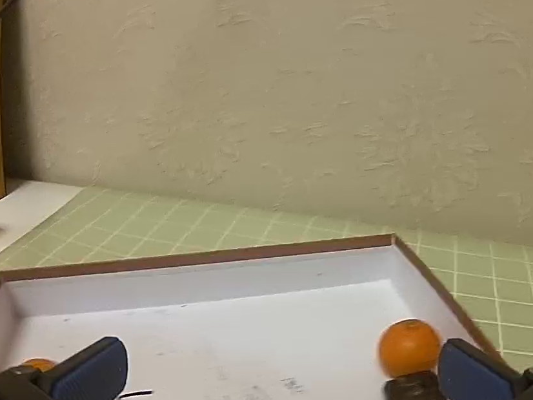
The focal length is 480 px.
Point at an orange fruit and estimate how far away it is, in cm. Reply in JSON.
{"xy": [410, 344], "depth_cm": 28.8}
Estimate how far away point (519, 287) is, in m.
0.400
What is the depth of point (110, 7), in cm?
50.6
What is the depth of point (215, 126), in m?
0.535
